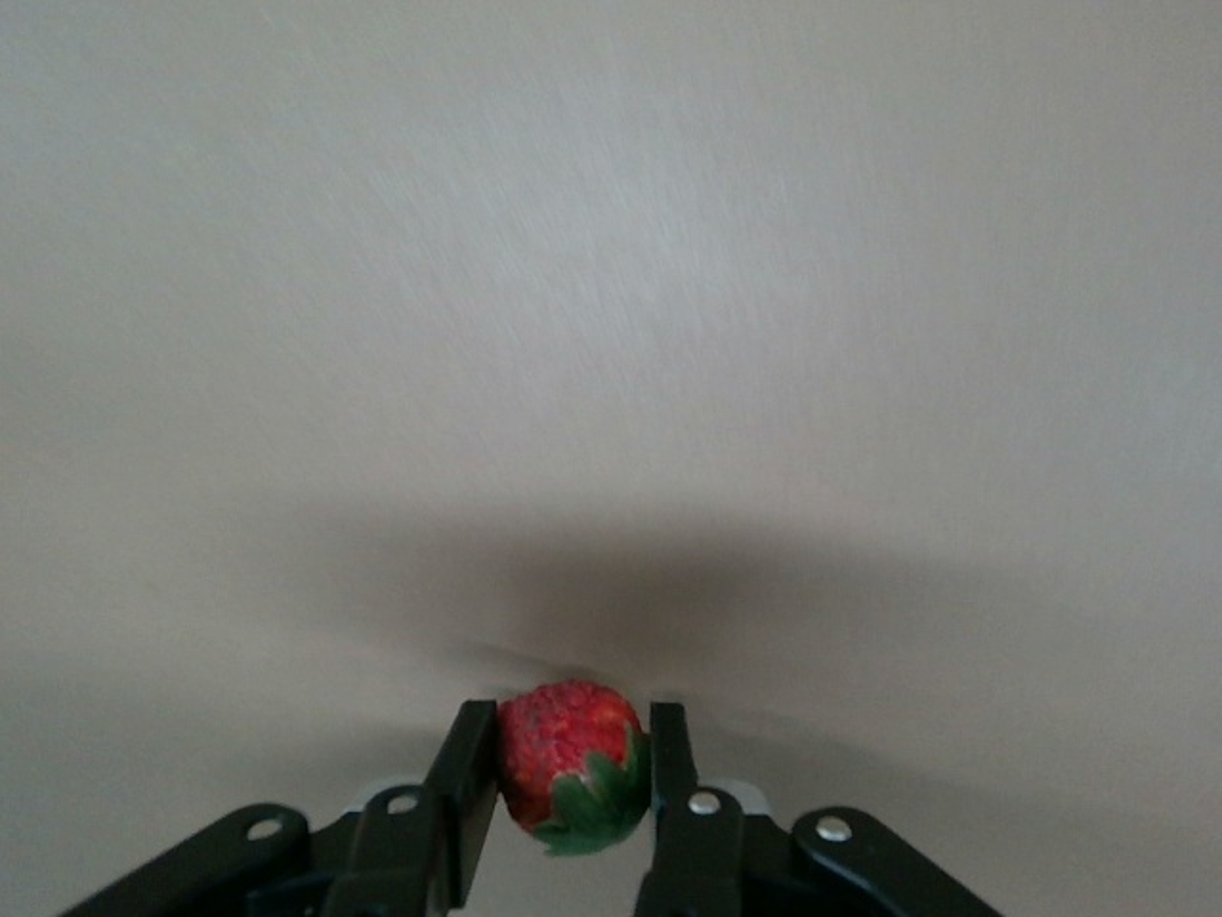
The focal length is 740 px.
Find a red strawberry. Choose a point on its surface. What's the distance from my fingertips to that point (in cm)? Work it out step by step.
Where the fingertips would meet: pixel (570, 746), depth ≈ 16.4 cm
Red strawberry: pixel (575, 746), depth ≈ 13.6 cm
Ahead = object depth - fingertip depth = 13.6 - 16.4 = -2.8 cm
Right of the fingertips ≈ 0.3 cm
Down from the fingertips ≈ -1.1 cm
Distance = sqrt(ahead^2 + right^2 + down^2) = sqrt((-2.8)^2 + 0.3^2 + (-1.1)^2) = 3.0 cm
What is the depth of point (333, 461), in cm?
16.9
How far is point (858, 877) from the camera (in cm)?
9.8
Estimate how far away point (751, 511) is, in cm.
16.7
